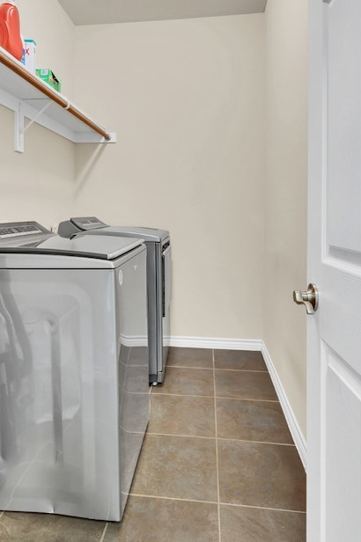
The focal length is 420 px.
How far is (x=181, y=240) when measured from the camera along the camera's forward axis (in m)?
3.42

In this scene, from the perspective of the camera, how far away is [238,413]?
2416 mm

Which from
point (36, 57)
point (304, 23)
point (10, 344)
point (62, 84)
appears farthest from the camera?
point (62, 84)

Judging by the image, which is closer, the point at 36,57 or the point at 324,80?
the point at 324,80

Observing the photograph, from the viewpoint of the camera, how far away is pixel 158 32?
322 centimetres

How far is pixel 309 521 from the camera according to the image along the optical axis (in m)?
1.13

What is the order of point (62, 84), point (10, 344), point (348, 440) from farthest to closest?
1. point (62, 84)
2. point (10, 344)
3. point (348, 440)

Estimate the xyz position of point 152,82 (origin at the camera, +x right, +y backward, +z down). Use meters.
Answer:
(-0.22, -3.27, -1.54)

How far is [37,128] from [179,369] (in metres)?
1.89

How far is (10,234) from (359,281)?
4.81 feet

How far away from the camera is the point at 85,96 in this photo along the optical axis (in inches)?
131

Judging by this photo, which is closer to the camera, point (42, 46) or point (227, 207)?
point (42, 46)

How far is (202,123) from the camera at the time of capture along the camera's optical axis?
328cm

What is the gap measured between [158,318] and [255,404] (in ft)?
2.41

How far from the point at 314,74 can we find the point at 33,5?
2.23m

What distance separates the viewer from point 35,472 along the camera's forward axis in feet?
5.09

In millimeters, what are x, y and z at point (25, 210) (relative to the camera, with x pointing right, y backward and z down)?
(-936, -2455, -366)

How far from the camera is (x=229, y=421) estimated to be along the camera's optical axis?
7.60ft

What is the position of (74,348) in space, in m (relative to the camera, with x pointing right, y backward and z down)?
(-0.36, -1.45, 0.26)

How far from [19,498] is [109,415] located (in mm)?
483

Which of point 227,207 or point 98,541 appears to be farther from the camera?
point 227,207

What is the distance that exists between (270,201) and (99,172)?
140cm

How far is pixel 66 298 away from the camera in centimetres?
143
